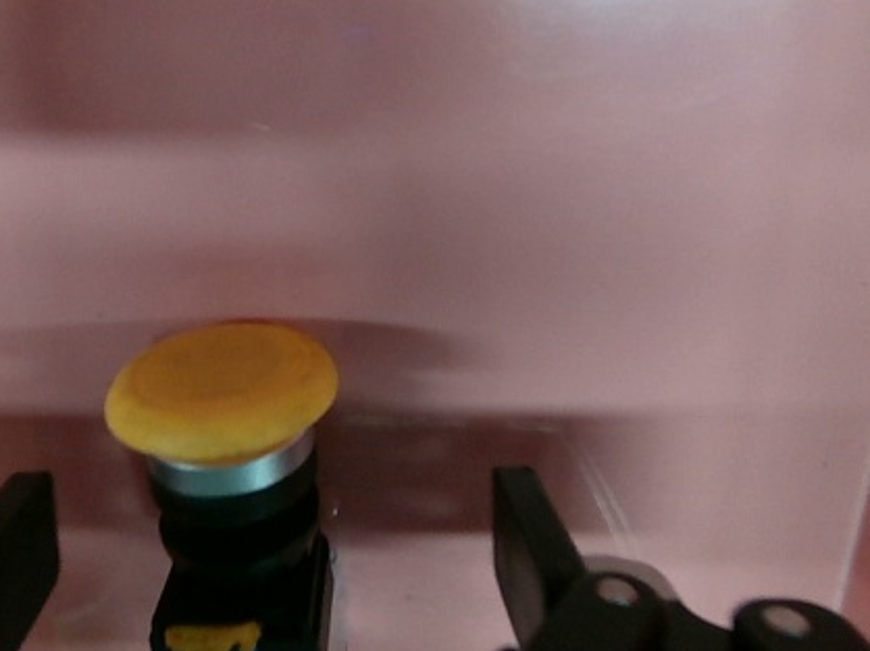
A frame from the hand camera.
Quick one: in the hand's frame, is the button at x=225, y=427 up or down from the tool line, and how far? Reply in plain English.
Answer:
The vertical component of the button at x=225, y=427's offset from the gripper axis, in the wrist image, is 3 cm up.
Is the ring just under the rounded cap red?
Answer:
No, the ring is silver.
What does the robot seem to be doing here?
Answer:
Possibly reaching to press a button.
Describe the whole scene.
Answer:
A yellow mushroom-shaped button with a silver ring and a black base stands in front of a shiny pinkish surface. Black gripper fingers come in from the lower left and lower right edges. The pink surface has soft shadows and a few light scratches.
